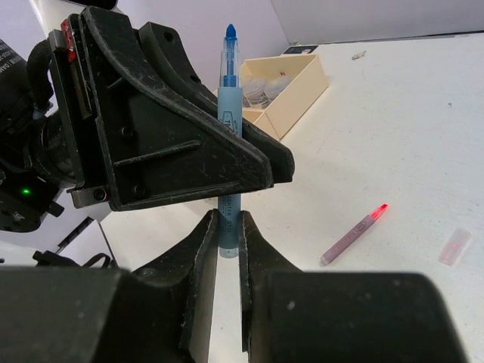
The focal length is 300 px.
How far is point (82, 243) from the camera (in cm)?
68.2
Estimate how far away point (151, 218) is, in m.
0.612
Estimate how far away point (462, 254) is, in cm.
29.1
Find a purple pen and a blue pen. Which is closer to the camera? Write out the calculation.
Purple pen: at (352, 236), depth ≈ 35.5 cm
Blue pen: at (229, 90), depth ≈ 12.9 cm
Depths: 12.9 < 35.5
Closer to the camera: blue pen
